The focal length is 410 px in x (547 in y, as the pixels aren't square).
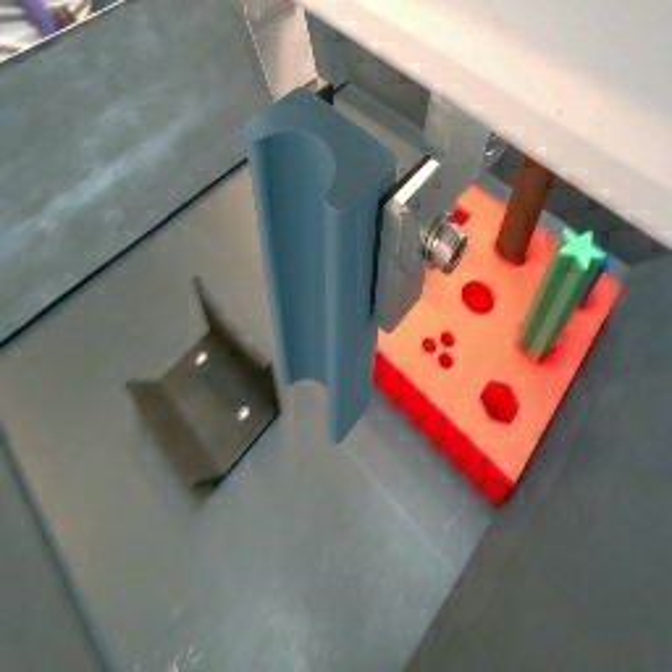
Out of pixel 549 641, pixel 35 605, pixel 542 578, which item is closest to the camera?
pixel 549 641

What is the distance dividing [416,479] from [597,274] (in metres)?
0.23

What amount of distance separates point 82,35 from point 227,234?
0.26 metres

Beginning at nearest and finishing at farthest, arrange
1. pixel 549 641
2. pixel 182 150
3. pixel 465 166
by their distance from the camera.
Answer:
1. pixel 465 166
2. pixel 549 641
3. pixel 182 150

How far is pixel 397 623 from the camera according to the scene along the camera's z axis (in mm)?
347

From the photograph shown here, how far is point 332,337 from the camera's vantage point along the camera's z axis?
130 mm

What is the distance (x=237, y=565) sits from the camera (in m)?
0.37

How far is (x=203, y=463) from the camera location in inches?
15.61

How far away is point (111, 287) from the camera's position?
1.717ft

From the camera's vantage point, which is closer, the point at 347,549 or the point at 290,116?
the point at 290,116

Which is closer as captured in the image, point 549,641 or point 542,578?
point 549,641

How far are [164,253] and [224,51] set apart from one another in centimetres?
25.7

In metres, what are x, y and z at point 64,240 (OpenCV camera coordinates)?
(-0.333, -0.091, 0.512)

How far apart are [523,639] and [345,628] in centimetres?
14.0

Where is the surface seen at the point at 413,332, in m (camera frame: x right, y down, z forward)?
(0.087, -0.003, 0.420)

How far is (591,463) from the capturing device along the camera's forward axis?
0.35 metres

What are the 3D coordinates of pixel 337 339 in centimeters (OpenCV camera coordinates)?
(0.3, 0.1, 13.1)

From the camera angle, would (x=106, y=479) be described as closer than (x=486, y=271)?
Yes

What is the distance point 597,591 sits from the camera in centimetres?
27.6

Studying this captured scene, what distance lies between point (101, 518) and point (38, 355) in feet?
0.62

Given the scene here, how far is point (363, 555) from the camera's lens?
373 millimetres

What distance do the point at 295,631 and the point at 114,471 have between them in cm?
21.9

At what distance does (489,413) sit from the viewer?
0.41 m
